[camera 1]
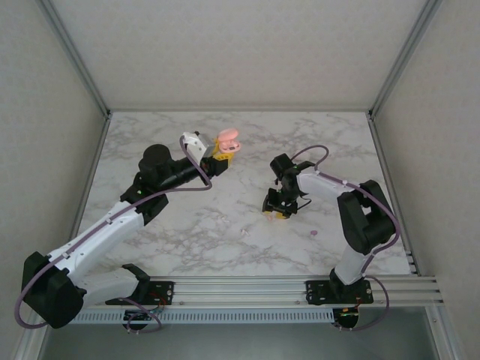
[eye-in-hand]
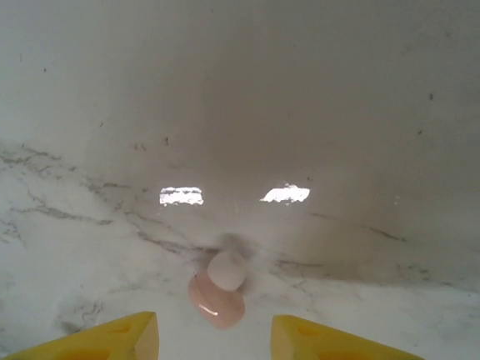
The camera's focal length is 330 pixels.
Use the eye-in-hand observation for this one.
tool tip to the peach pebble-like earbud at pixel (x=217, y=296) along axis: 0.010 meters
